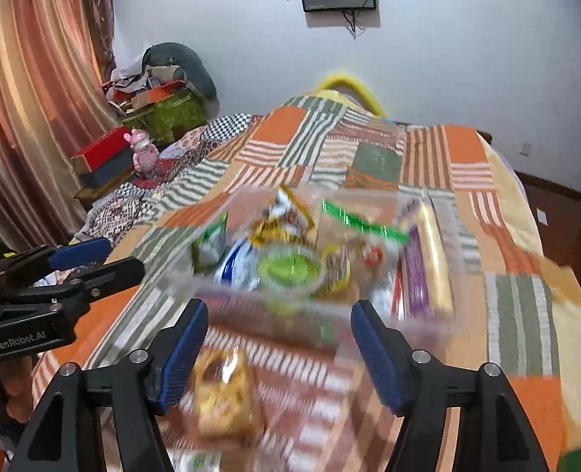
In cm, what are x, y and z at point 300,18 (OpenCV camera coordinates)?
(7.4, -124.6, 111.2)

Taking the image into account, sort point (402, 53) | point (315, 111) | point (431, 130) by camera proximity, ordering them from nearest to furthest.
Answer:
point (431, 130) → point (315, 111) → point (402, 53)

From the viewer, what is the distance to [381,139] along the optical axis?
612mm

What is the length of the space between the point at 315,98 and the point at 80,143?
1543mm

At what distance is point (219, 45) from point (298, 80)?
1.926ft

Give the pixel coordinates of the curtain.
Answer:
(23, 86)

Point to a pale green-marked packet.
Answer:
(197, 468)

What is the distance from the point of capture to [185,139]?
1.148 meters

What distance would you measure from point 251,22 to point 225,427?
178.4 cm

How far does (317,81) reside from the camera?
1.384m

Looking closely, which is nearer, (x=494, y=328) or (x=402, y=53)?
(x=494, y=328)

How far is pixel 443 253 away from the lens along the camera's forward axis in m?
0.177

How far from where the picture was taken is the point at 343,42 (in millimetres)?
1160

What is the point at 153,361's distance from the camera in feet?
0.223

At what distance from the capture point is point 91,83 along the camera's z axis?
117.5 centimetres

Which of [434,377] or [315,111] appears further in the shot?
[315,111]

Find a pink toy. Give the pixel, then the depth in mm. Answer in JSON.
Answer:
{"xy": [143, 153], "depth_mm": 963}

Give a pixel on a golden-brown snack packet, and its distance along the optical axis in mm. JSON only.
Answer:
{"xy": [224, 400], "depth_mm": 158}

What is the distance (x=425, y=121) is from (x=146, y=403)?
1.716 meters

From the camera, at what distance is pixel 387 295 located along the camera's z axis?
20.1cm

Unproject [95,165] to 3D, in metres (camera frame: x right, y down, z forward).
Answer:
(-0.816, -0.305, 0.852)
